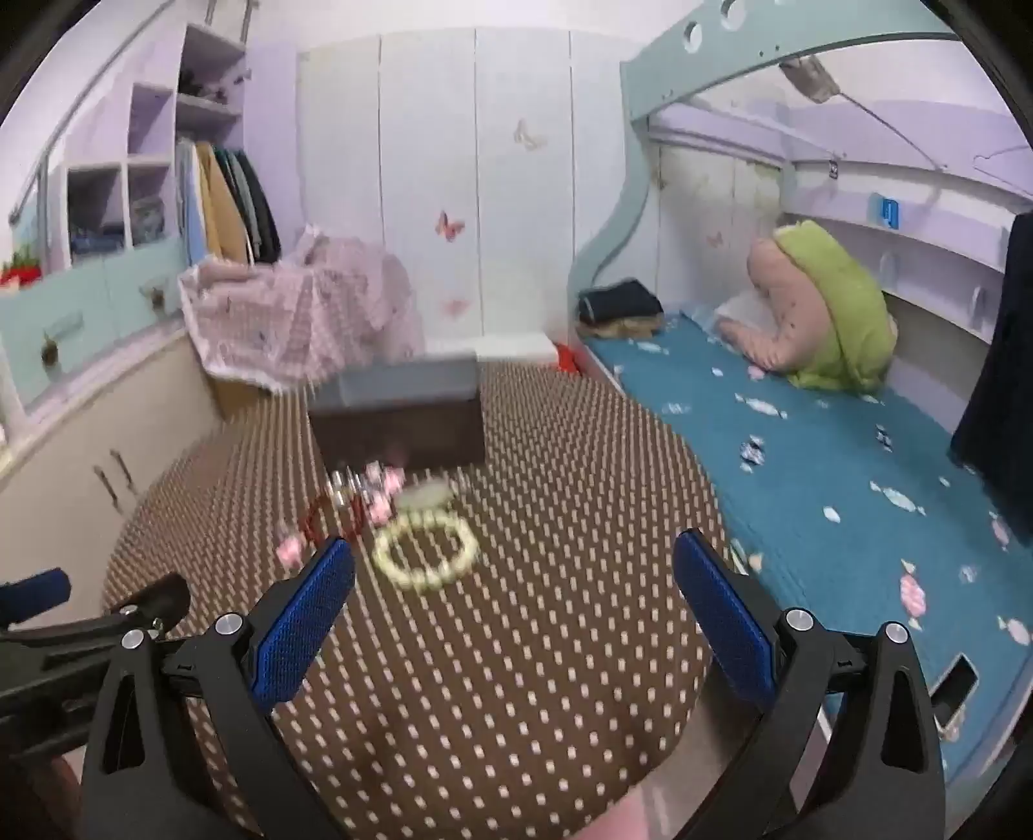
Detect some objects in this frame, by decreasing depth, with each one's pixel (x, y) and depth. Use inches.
1. pink hair clip: [379, 510]; 13.9 in
2. dark red bracelet: [307, 527]; 12.9 in
3. pink hair clip: [290, 549]; 11.8 in
4. pale yellow beaded bracelet: [419, 580]; 11.3 in

